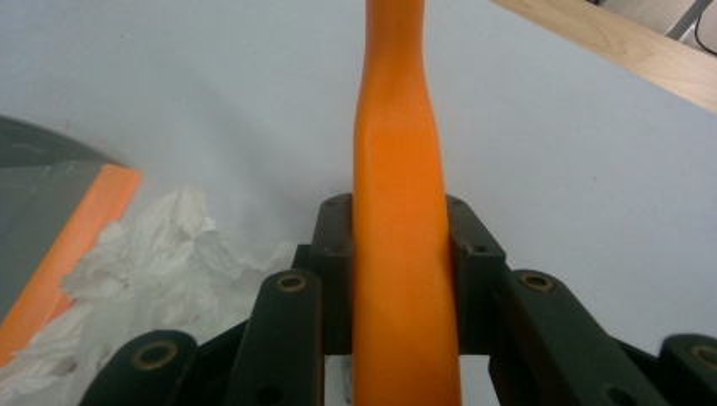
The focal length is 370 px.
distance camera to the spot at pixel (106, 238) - 5 inches
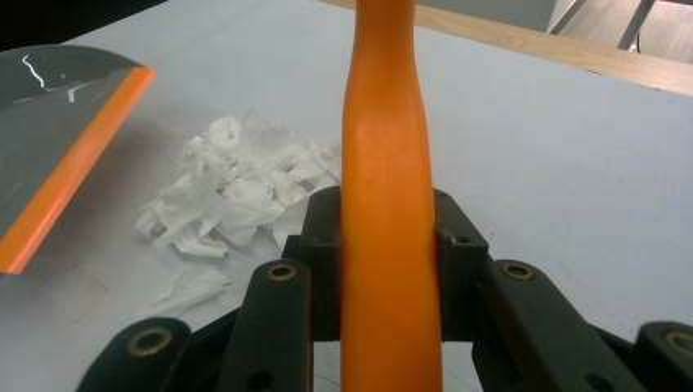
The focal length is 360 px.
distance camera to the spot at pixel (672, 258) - 8 inches
